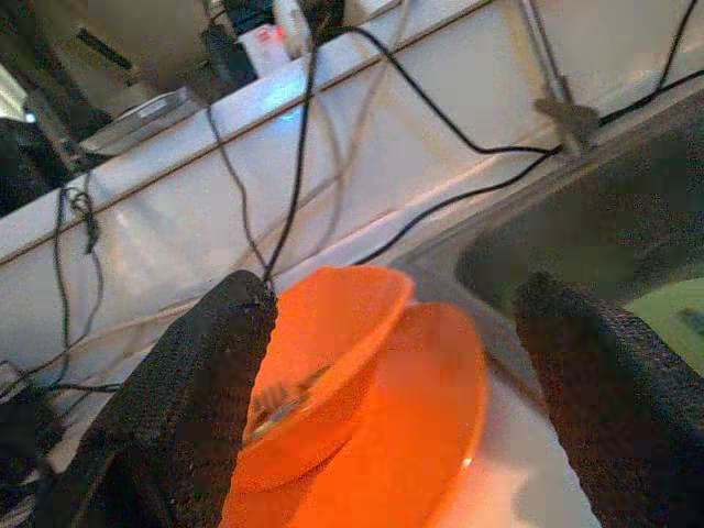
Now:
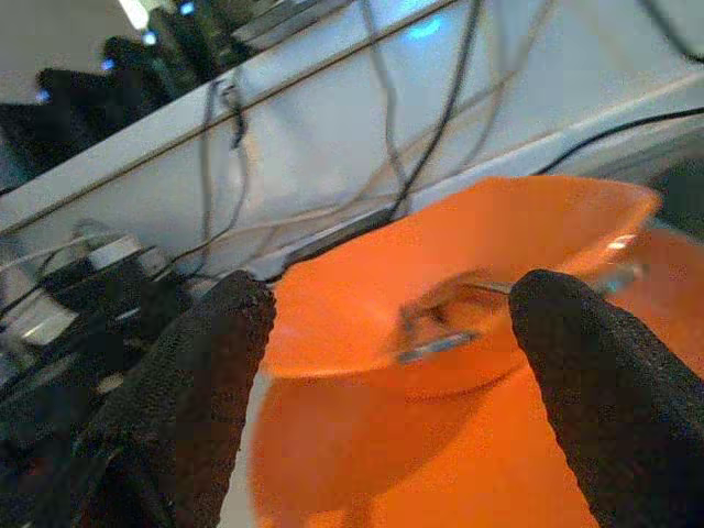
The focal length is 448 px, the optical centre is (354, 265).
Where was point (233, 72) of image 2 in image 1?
[84, 178]
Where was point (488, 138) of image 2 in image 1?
[338, 219]
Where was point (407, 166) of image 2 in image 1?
[267, 253]
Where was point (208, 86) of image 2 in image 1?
[58, 192]
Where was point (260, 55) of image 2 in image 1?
[111, 161]
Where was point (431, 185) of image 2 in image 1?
[292, 267]
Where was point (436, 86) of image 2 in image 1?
[284, 179]
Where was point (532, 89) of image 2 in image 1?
[369, 176]
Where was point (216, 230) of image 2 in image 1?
[75, 335]
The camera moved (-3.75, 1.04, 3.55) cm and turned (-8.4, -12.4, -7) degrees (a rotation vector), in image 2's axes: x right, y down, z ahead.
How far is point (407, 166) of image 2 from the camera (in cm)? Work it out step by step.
Same point in image 1: (267, 253)
Lens distortion: small
With the camera's turn undone = (267, 253) rotated by (8.4, 12.4, 7) degrees = (371, 183)
Shift in x = 371 - 407 = -36 px
Pixels from centre = 371 - 354 = 17 px
Depth = (focal length * move right - pixels from centre * move ahead) / shift = (448 * (-3.75) - 17 * 3.55) / (-36) = (-1680 - 60.35) / (-36) = -1740.35 / (-36) = 48.3 cm
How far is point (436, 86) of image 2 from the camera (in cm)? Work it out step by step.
Same point in image 1: (284, 179)
Lens distortion: small
With the camera's turn undone = (284, 179) rotated by (8.4, 12.4, 7) degrees = (396, 107)
Shift in x = 396 - 436 = -40 px
Pixels from centre = 396 - 354 = 42 px
Depth = (focal length * move right - pixels from centre * move ahead) / shift = (448 * (-3.75) - 42 * 3.55) / (-40) = (-1680 - 149.1) / (-40) = -1829.1 / (-40) = 45.7 cm
